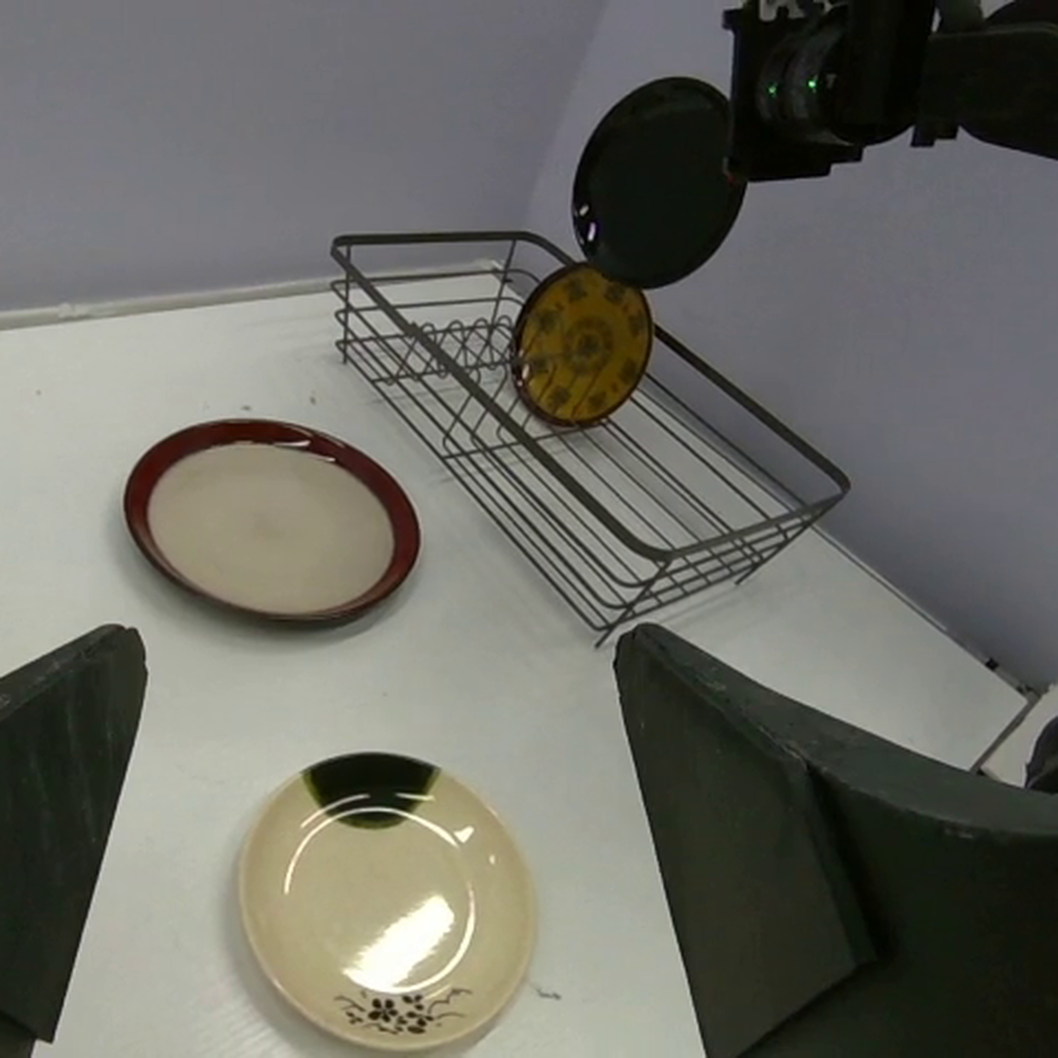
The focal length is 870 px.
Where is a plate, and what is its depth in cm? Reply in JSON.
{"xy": [386, 882], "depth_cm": 44.1}
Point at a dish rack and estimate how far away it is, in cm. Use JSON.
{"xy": [655, 505], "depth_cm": 76.3}
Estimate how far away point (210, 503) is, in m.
0.602
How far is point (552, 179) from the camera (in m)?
1.008
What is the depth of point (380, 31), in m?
0.762
